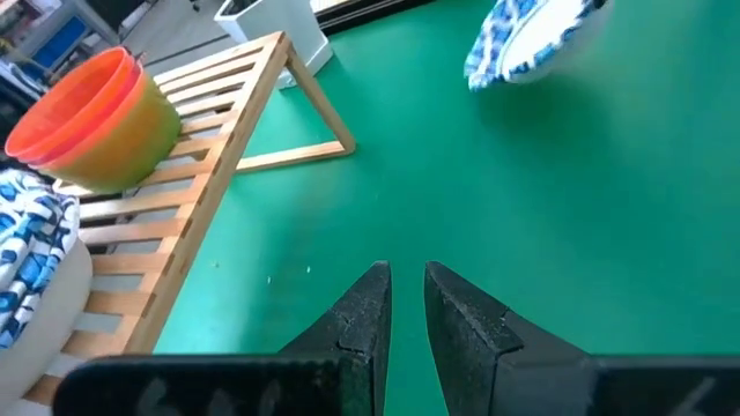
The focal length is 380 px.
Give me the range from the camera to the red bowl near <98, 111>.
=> 27.0 centimeters
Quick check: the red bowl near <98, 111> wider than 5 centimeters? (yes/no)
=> Yes
